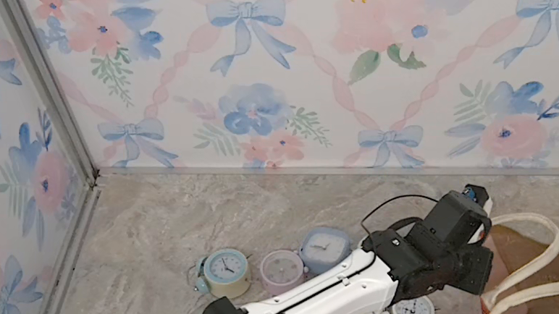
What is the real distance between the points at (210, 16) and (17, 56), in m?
0.362
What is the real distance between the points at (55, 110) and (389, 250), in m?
0.810
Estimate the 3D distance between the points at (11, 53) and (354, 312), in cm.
81.5
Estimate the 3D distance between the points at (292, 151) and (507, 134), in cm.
48.4
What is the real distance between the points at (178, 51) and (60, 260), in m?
0.500
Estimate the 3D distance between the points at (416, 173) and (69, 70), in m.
0.761
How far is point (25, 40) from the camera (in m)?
0.975
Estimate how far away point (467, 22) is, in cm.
99.6
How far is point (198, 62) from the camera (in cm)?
106.1
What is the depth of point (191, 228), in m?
1.136
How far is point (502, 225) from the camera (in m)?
0.842
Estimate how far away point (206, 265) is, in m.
1.017
